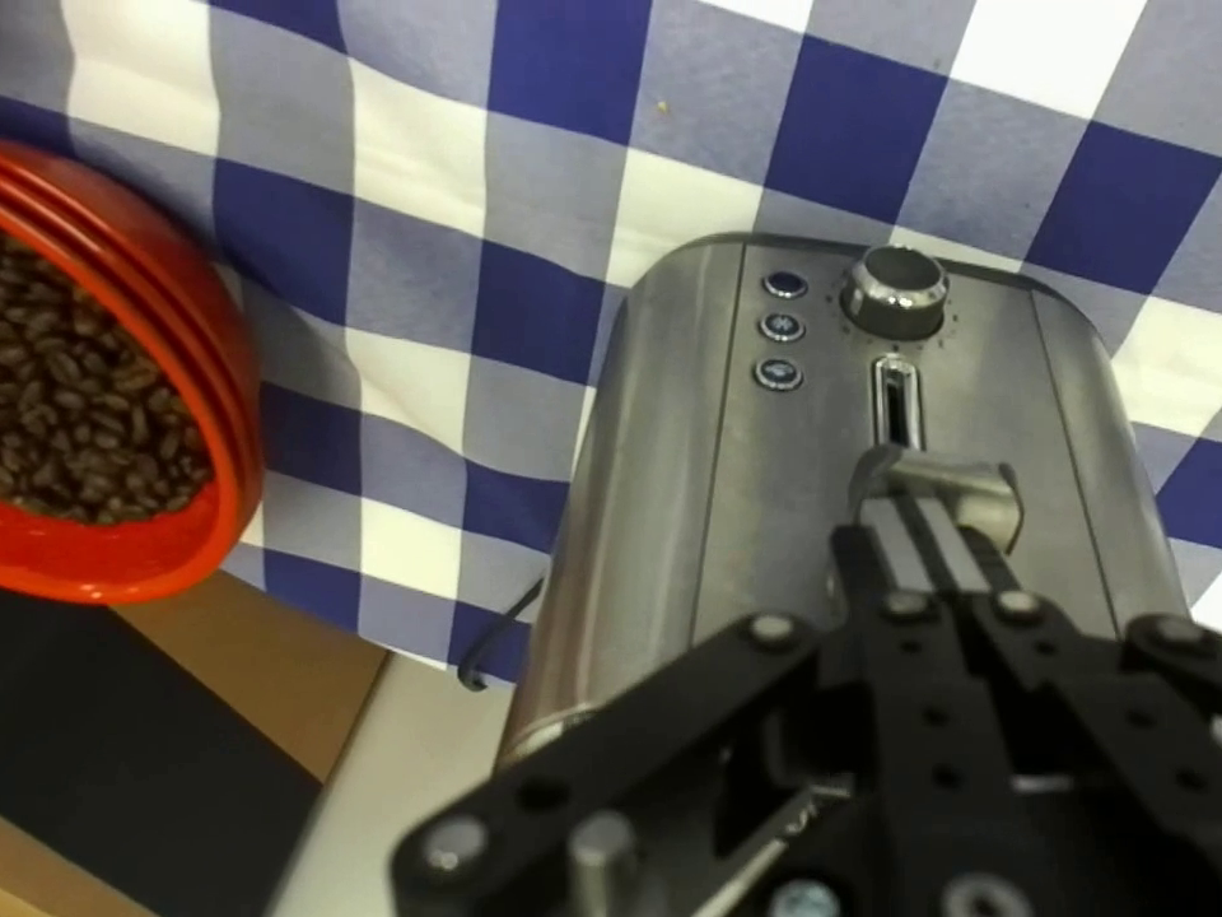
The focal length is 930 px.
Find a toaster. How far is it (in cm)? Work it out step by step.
Position in the image: (821, 358)
Opposite edges: (566, 508), (1116, 393)
Apparent span = √((1116 - 566)² + (508 - 393)²) = 562 px
Actual span ≈ 14.9 cm
Depth = focal length × actual span / apparent span = 930 × 14.9 / 562 = 24.7 cm
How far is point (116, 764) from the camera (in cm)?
66.3
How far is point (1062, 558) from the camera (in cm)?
20.2
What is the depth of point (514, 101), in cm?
27.0
